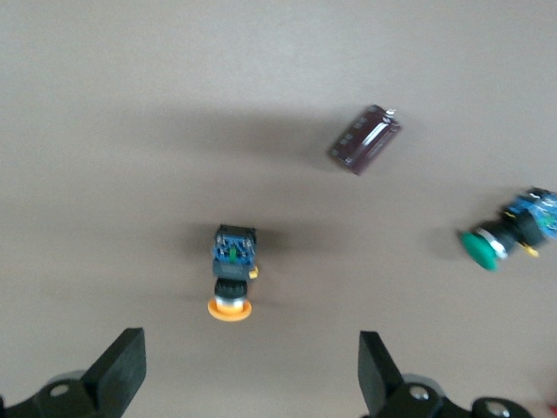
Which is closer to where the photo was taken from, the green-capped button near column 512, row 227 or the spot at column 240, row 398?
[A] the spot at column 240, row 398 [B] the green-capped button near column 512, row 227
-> [B] the green-capped button near column 512, row 227
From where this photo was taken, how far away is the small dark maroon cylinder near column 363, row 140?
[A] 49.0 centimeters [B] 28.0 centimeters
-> [B] 28.0 centimeters
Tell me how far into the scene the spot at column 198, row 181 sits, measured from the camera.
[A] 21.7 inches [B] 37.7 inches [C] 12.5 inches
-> [C] 12.5 inches
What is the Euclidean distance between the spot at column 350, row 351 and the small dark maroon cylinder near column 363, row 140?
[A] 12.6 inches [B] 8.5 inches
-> [B] 8.5 inches
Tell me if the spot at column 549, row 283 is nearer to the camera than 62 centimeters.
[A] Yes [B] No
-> [A] Yes
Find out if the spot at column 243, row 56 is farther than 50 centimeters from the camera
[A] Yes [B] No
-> [B] No
